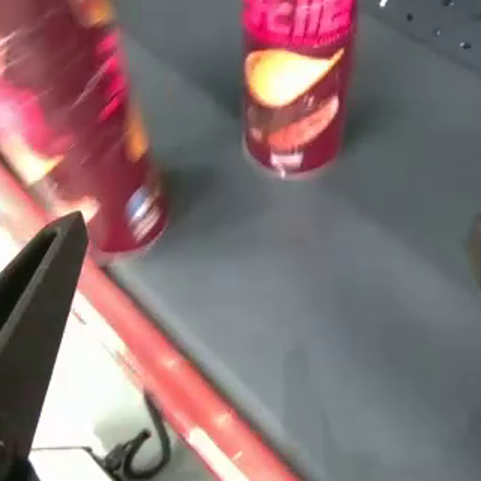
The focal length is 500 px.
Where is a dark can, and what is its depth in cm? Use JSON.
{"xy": [299, 6], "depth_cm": 21.6}
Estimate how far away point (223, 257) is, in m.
0.299
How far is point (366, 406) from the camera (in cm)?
25.1
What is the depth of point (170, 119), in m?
0.363
